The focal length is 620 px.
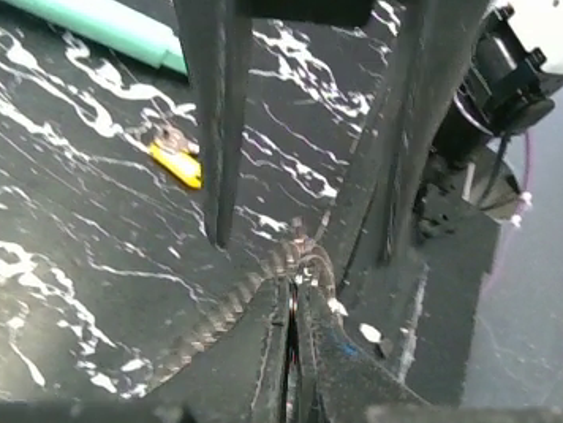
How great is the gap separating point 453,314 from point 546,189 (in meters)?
0.230

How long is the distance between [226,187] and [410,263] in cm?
37.4

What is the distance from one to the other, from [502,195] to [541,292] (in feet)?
0.338

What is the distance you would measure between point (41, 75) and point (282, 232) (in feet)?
0.681

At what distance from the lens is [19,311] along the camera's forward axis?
36.1 centimetres

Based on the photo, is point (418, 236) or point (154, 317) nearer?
point (154, 317)

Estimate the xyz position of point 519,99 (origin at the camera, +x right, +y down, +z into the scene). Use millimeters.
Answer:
(190, -89, 487)

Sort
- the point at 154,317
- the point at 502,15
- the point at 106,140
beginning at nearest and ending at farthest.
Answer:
the point at 154,317, the point at 106,140, the point at 502,15

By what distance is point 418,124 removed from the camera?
0.485 feet

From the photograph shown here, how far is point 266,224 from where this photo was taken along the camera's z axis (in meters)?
0.469

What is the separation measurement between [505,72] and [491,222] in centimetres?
15.5

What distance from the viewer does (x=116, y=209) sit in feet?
1.379

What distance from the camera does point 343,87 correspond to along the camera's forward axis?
58.6 cm

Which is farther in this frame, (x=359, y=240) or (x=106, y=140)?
(x=359, y=240)

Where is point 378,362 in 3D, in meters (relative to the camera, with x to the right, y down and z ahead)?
(0.015, 0.023, 0.093)

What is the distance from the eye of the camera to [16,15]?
18.39 inches

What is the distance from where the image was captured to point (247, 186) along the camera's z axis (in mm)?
479

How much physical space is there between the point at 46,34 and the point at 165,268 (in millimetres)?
205

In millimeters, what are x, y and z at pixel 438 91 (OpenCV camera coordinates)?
(37, -28, 145)

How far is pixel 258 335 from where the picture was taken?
4.20 inches

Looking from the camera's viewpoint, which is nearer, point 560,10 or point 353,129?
point 560,10

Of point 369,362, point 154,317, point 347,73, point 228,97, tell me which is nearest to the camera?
point 369,362

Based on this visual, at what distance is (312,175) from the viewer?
51.3 centimetres
